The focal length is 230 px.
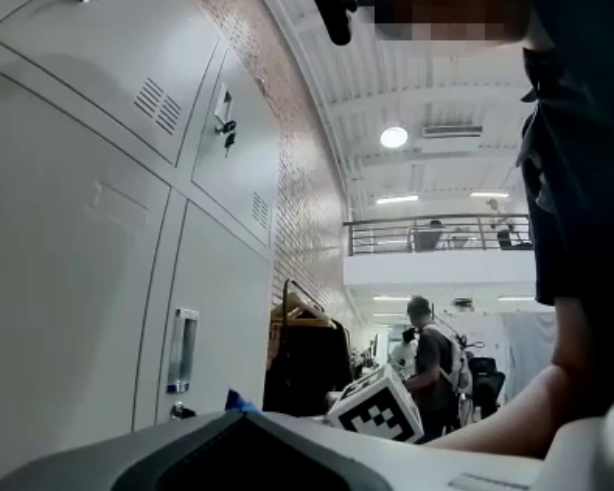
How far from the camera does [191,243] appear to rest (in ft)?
0.927

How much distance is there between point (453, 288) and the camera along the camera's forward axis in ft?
14.612

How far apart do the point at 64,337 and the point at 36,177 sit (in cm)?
13.2

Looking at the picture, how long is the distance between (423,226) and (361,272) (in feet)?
5.554

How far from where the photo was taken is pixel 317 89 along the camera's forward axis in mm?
3834

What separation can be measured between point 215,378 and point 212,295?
124 mm

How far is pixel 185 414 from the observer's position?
19.9 cm

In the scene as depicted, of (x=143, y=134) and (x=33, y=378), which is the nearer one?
(x=33, y=378)

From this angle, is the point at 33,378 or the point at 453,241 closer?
the point at 33,378

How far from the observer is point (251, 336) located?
1.306 ft

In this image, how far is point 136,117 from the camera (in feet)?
0.711

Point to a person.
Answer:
(429, 350)

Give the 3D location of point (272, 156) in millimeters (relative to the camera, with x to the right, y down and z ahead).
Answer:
(-85, -247, 646)

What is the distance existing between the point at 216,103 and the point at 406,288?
15.759 feet

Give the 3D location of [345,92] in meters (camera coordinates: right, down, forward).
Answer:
(0.783, -2.720, 4.109)

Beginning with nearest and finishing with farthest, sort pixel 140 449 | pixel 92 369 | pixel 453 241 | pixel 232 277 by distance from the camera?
pixel 140 449 < pixel 92 369 < pixel 232 277 < pixel 453 241

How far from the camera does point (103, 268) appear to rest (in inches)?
6.17

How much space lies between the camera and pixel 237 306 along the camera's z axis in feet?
1.210

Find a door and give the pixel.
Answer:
(11,308)
